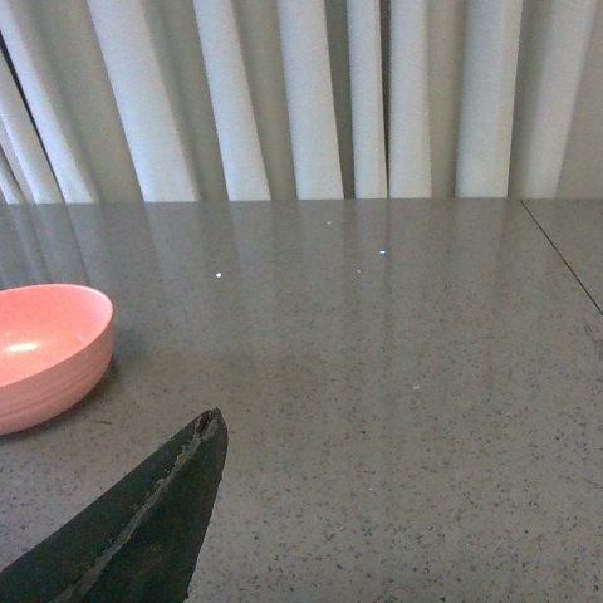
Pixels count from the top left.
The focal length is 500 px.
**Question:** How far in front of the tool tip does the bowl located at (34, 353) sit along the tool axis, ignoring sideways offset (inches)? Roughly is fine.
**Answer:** 9 inches.

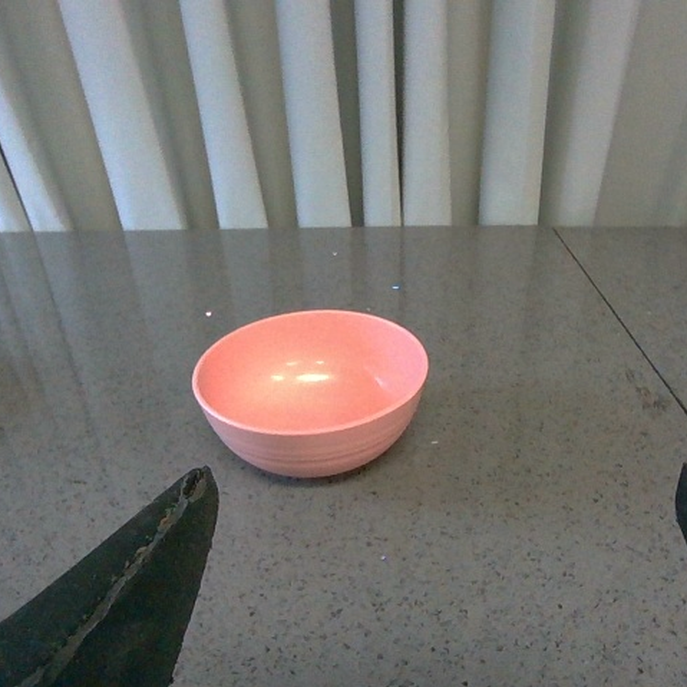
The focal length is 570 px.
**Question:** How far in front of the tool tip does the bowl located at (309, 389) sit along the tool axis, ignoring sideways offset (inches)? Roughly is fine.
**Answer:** 10 inches.

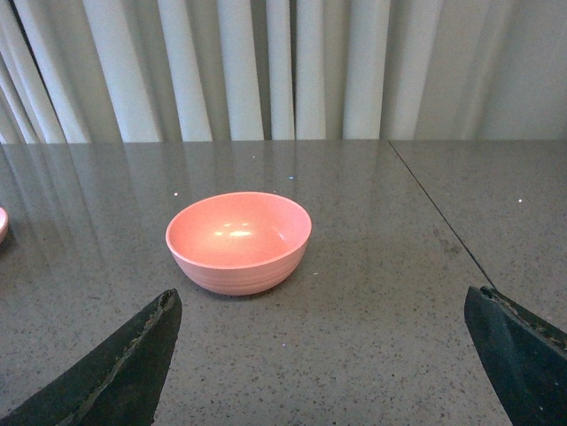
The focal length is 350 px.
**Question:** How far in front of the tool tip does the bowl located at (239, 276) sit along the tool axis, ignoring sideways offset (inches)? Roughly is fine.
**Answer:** 6 inches.

